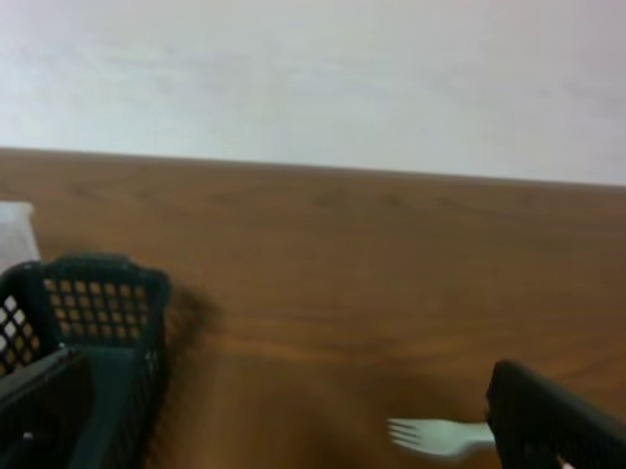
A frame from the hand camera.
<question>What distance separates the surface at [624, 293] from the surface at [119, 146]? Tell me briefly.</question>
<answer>Around 0.656 m.</answer>
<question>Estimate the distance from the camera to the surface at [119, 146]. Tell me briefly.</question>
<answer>0.610 m from the camera.</answer>
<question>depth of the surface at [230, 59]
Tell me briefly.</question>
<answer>I'd estimate 0.524 m.</answer>
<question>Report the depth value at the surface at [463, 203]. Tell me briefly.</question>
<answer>The camera is 0.575 m from the surface at [463, 203].</answer>
